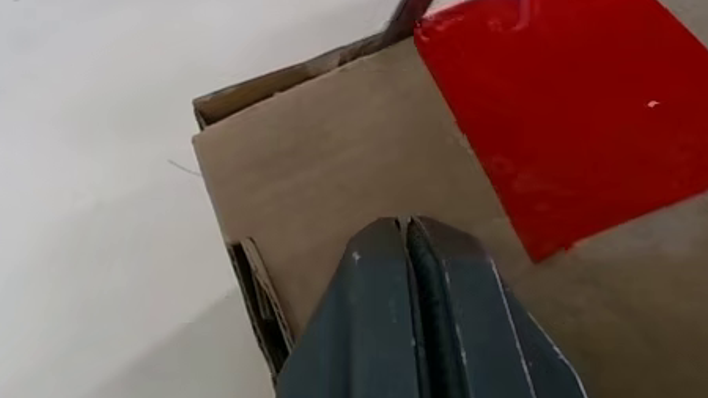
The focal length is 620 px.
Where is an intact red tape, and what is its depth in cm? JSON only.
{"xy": [590, 95], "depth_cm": 10.9}
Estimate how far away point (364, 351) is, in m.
0.063
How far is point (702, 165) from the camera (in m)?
0.097
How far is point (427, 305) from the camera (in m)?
0.074
